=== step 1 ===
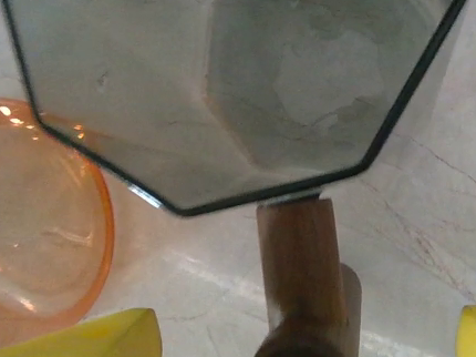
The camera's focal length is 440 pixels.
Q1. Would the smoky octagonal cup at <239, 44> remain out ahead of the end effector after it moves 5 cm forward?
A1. yes

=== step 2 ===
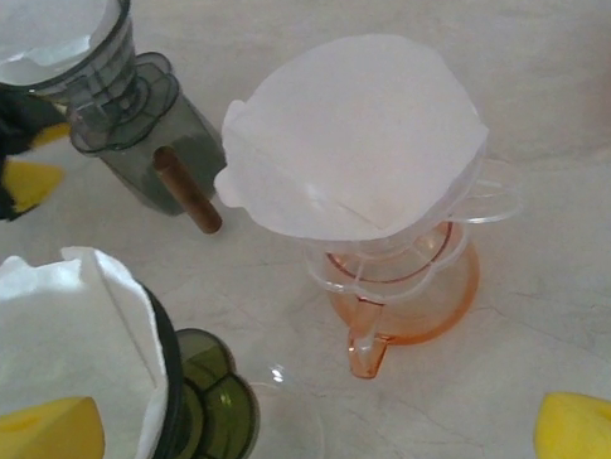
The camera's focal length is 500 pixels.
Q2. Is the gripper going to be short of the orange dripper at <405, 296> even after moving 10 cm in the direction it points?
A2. yes

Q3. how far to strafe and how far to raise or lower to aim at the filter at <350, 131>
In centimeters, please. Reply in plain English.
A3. The offset is 1.7 cm to the right and 1.5 cm up.

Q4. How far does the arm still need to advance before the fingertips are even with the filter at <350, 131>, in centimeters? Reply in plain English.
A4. Approximately 15.6 cm.

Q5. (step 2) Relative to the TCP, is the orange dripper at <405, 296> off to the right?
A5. yes

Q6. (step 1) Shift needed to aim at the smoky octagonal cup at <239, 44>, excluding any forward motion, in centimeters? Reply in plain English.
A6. Shift it 2.5 cm to the left and 4.0 cm up.

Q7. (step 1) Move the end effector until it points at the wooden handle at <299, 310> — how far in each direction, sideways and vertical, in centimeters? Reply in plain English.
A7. Adjust 0.1 cm to the left and 1.0 cm up.

